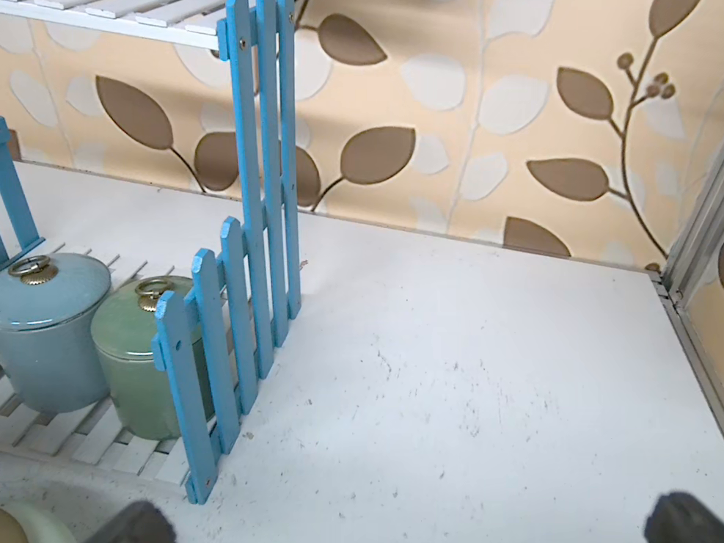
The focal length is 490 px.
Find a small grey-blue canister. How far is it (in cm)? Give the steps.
Pixel: (35, 306)
Opposite edges: (40, 411), (43, 255)
Apparent span = √((43 − 40)² + (411 − 255)²) = 156 px
True span ≈ 11.2 cm
Depth = focal length × true span ÷ apparent span = 490 × 11.2 ÷ 156 = 35.2 cm
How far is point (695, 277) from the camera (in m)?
0.642
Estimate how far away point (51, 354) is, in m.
0.345
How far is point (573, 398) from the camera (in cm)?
47.0
